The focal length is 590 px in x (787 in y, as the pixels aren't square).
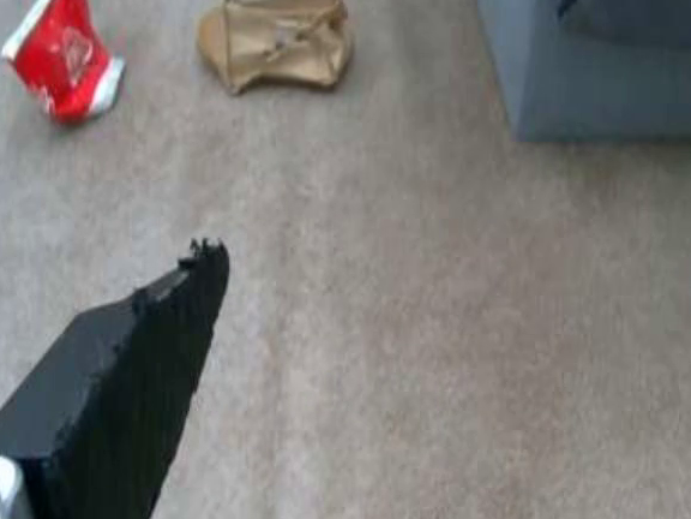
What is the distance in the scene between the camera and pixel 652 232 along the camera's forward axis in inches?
21.50

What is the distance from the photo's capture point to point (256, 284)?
1.765 feet

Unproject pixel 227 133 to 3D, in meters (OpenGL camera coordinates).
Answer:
(-0.124, 0.101, -0.652)

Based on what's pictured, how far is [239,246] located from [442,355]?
0.206m

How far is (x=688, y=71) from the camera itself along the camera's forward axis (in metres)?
0.556

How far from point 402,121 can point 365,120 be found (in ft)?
0.136

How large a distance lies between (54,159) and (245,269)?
9.56 inches

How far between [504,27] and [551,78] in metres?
0.091

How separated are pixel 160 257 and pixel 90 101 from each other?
0.639ft

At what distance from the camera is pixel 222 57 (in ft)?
2.240

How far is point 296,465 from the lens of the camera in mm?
441

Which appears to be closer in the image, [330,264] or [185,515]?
[185,515]

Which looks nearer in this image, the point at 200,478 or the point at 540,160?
the point at 200,478

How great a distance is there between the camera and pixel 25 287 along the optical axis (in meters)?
0.550

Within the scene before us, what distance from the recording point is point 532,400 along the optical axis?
455 millimetres

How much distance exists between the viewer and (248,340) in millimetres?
504

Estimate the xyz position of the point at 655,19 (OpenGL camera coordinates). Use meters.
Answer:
(0.259, 0.150, -0.460)

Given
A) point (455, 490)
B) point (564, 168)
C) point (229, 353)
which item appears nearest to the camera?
point (455, 490)

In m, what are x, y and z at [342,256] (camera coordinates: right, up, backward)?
(-0.001, 0.002, -0.550)

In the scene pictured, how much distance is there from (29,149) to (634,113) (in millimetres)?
636

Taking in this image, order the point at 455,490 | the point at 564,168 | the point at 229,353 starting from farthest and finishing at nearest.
1. the point at 564,168
2. the point at 229,353
3. the point at 455,490

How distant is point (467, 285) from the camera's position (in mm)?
523

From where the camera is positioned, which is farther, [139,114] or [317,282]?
[139,114]
